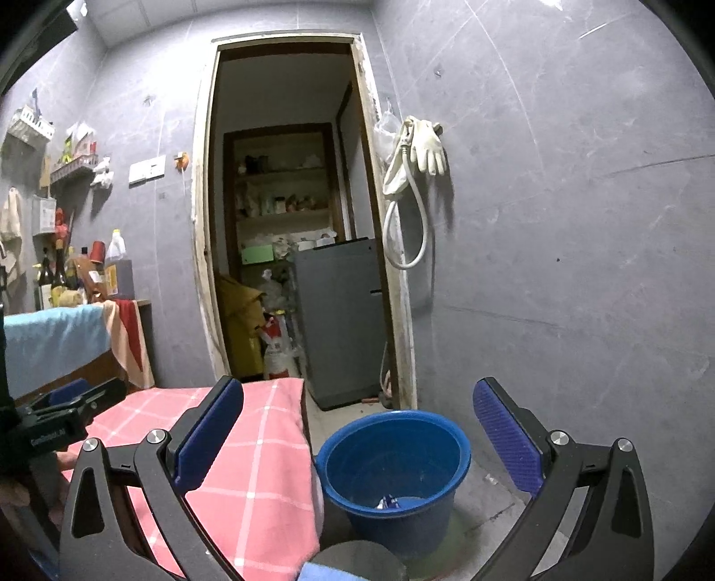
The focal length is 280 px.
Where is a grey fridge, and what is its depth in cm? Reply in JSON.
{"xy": [336, 291], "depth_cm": 136.3}
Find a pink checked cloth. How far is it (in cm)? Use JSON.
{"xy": [259, 499], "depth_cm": 25.0}
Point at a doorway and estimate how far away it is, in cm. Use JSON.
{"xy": [294, 212], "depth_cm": 217.5}
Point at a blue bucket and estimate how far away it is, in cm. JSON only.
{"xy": [413, 456], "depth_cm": 54.0}
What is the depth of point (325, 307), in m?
1.349
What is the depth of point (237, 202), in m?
2.036
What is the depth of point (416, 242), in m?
1.023
